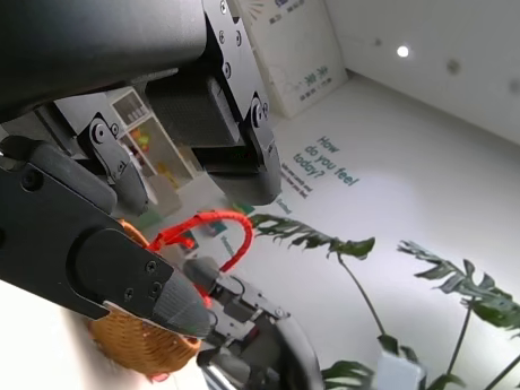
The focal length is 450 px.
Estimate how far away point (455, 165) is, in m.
3.145
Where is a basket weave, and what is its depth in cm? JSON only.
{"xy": [145, 348], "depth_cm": 46.1}
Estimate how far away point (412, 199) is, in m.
3.121
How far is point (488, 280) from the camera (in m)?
2.172
